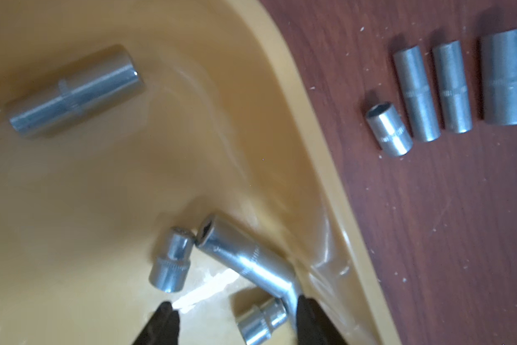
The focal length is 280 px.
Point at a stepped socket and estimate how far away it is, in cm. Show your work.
Location: (75, 92)
Edges: (14, 128), (134, 68)
Size in pixels = √((134 - 14)² + (128 - 68)²) = 134 px
Physical size ≈ 5.0 cm
Depth = focal length × physical size / size in pixels = 280 × 5.0 / 134 = 10.4 cm
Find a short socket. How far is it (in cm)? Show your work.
Location: (262, 322)
Edges: (241, 336), (284, 307)
Size in pixels = √((284 - 241)² + (336 - 307)²) = 52 px
Physical size ≈ 2.5 cm
Depth = focal length × physical size / size in pixels = 280 × 2.5 / 52 = 13.5 cm
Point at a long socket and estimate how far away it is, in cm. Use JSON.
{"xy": [245, 260], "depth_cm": 13.2}
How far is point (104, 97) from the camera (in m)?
0.112
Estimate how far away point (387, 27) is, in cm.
14.5
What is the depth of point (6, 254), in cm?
11.9
